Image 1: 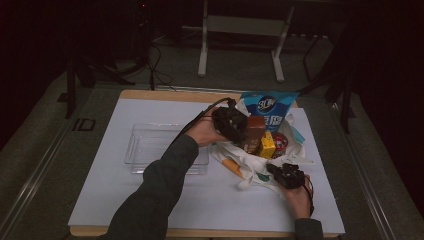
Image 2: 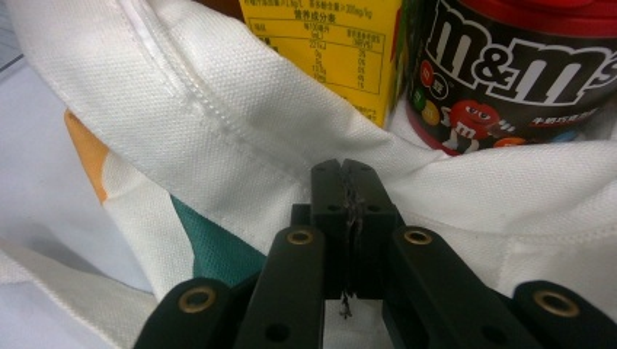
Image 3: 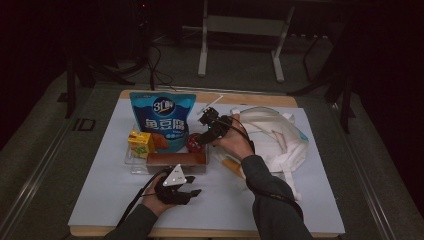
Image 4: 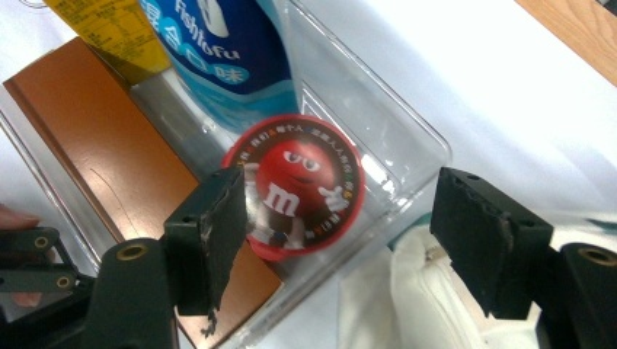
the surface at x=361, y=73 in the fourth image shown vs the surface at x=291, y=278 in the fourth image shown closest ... the surface at x=291, y=278 in the fourth image shown
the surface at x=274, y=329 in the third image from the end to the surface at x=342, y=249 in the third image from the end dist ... 28 millimeters
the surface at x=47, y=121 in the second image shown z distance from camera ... 160 millimeters
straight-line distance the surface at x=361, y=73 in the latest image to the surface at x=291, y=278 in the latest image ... 161 millimeters
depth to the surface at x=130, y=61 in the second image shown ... 80 millimeters
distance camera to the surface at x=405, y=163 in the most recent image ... 228 millimeters
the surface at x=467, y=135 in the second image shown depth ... 111 millimeters
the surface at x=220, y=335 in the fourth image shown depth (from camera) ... 142 millimeters
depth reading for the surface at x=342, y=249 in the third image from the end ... 70 millimeters
